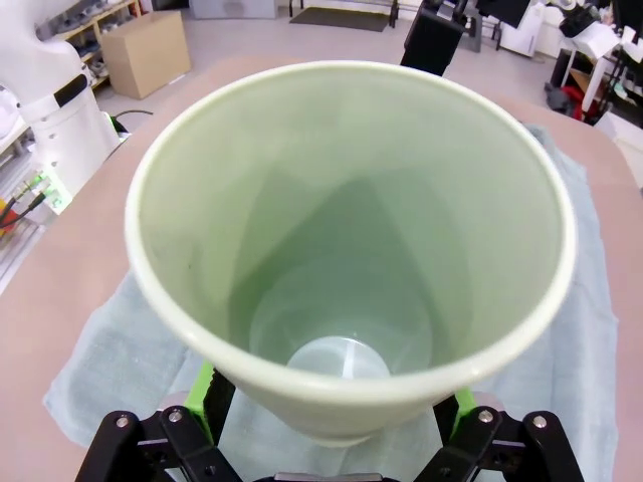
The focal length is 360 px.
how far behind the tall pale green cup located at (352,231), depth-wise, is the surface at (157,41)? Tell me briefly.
73.2 inches.
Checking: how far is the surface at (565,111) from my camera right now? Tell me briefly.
Estimated at 81.4 inches.
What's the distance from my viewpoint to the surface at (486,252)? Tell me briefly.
The camera is 3.7 inches from the surface at (486,252).
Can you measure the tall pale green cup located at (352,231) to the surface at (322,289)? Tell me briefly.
Just about 1.3 inches.
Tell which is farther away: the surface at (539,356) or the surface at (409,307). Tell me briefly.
the surface at (539,356)
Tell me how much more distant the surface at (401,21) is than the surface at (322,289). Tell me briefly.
Roughly 112.0 inches.
